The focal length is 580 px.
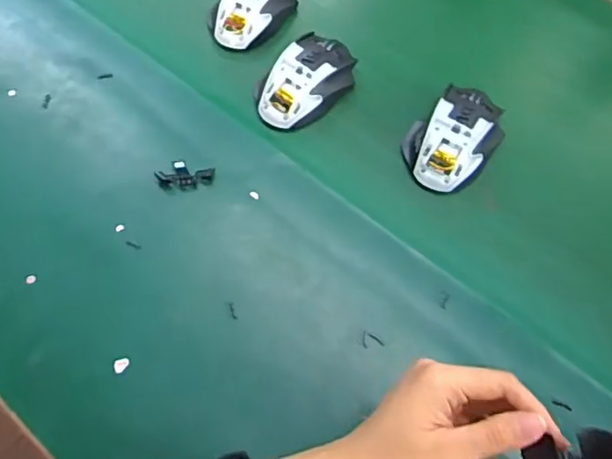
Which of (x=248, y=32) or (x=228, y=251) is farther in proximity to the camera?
(x=248, y=32)

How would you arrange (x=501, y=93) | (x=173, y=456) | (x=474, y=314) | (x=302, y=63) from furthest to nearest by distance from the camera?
(x=501, y=93), (x=302, y=63), (x=474, y=314), (x=173, y=456)

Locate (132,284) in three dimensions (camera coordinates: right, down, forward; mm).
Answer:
(-143, 43, 486)

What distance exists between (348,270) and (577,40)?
0.380 m

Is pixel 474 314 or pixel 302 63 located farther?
pixel 302 63

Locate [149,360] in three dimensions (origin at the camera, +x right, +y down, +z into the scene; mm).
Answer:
(-122, 99, 465)

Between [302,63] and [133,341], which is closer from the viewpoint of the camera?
[133,341]

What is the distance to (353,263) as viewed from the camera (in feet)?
1.635

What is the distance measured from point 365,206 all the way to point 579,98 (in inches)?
11.80

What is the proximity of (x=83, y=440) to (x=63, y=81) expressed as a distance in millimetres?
332

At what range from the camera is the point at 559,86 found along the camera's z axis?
64.5 centimetres

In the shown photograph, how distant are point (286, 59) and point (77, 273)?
0.272 metres

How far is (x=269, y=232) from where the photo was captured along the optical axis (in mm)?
505

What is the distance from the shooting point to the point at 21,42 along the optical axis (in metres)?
0.582

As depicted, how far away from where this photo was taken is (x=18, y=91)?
55.2 cm

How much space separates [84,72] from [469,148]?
15.15 inches

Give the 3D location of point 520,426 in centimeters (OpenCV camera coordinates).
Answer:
(11.8, 10.6, 34.6)

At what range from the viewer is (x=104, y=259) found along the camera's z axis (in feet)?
1.615

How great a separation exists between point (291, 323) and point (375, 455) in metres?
0.146

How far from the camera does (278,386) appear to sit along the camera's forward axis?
466 mm

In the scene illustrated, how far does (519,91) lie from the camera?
2.139 feet

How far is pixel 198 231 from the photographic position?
506 millimetres

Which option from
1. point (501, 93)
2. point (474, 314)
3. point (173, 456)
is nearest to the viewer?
point (173, 456)
